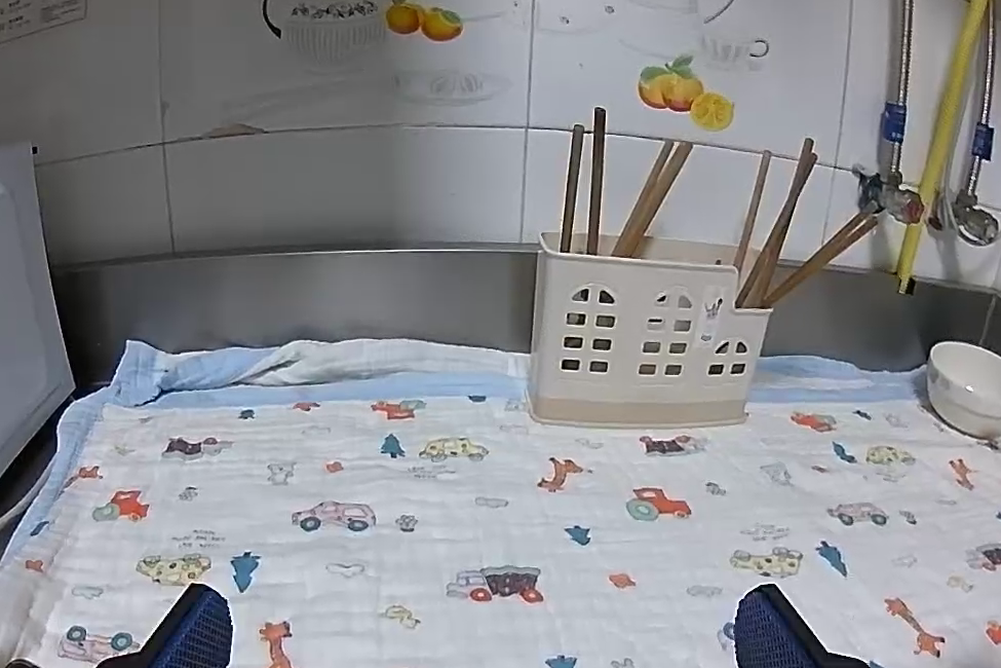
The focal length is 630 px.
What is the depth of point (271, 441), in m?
0.470
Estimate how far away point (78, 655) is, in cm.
27.7
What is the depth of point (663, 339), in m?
0.475
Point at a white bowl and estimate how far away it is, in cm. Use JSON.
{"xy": [980, 375], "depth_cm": 54.7}
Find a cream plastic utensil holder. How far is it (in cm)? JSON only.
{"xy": [639, 343], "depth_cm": 47.6}
